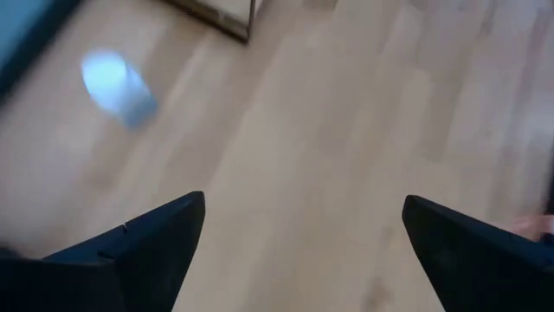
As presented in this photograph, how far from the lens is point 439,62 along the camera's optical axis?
1.421 ft

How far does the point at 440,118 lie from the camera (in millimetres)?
417

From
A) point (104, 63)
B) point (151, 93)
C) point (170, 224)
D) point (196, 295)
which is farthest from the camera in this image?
point (151, 93)

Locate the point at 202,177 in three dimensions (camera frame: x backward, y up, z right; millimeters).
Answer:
(-342, -22, -93)

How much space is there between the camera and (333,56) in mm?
401

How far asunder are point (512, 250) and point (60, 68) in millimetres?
433

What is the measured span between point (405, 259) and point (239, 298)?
0.728 feet

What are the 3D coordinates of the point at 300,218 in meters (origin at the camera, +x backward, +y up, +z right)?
(-0.355, -0.076, 0.027)

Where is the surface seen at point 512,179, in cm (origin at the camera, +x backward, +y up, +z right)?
(-42.4, -3.2, 35.7)

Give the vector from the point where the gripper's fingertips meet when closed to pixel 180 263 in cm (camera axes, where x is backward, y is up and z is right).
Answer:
(2.2, -1.3, -4.1)

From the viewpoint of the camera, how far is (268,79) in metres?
0.378

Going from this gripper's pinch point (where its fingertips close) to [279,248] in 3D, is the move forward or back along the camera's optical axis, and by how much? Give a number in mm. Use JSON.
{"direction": "forward", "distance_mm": 235}

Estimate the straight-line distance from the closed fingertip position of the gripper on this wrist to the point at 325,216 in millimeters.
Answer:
263

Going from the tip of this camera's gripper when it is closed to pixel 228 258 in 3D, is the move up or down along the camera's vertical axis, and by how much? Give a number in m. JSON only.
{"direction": "down", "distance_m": 0.099}

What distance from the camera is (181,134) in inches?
13.60

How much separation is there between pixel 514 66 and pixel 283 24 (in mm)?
392

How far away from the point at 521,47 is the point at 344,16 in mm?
319

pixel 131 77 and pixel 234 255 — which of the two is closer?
pixel 131 77

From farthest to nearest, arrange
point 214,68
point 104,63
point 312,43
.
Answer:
point 312,43
point 214,68
point 104,63

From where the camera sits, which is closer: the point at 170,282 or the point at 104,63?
the point at 170,282

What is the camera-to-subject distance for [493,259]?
2.60 inches

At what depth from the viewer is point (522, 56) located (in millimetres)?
466

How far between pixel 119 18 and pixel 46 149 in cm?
18.3

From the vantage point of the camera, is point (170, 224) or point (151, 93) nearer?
point (170, 224)

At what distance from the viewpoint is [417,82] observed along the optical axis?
420 mm

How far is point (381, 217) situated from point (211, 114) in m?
0.261

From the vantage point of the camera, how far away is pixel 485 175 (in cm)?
41.5
